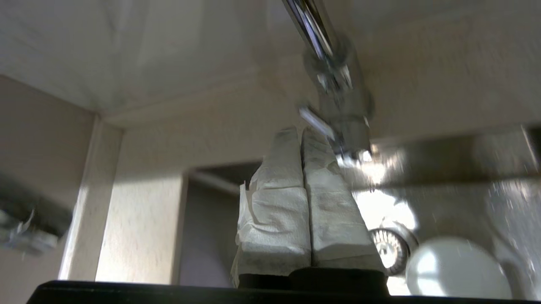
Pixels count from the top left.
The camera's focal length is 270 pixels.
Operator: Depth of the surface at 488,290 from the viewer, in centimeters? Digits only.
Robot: 37.0
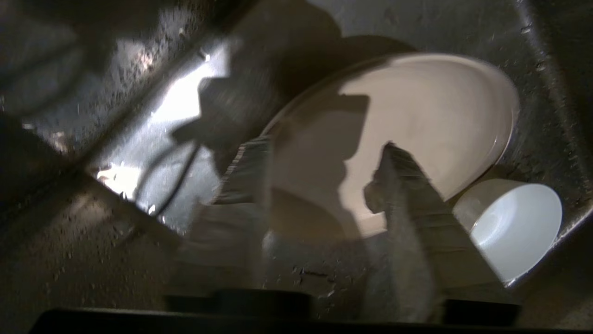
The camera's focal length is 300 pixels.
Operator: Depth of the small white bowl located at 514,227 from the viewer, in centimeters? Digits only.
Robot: 34.3
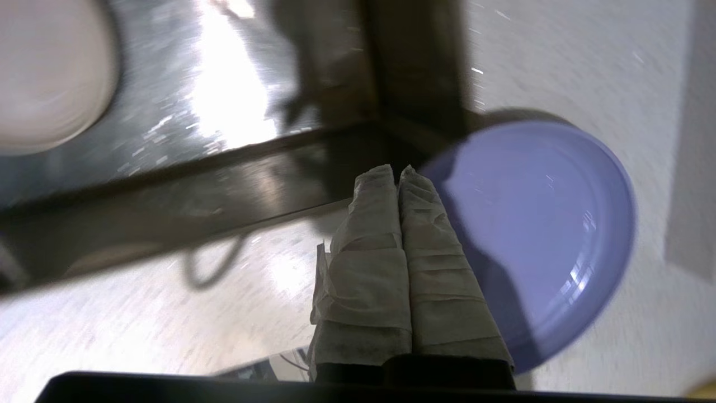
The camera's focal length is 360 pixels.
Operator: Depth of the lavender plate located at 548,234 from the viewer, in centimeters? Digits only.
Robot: 27.1
